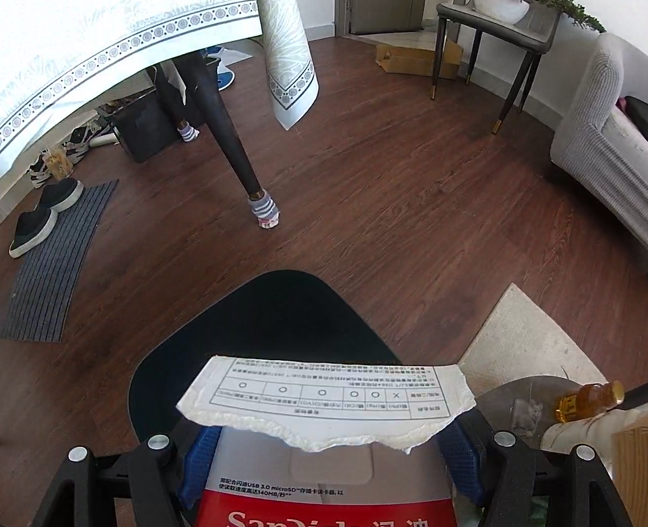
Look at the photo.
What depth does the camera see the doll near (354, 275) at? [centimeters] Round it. no doll in this image
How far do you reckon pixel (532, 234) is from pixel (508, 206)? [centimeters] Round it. 11 cm
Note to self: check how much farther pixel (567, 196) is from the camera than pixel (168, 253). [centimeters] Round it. 13 cm
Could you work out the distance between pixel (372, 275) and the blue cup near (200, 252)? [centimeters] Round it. not in the image
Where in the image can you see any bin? (257, 321)
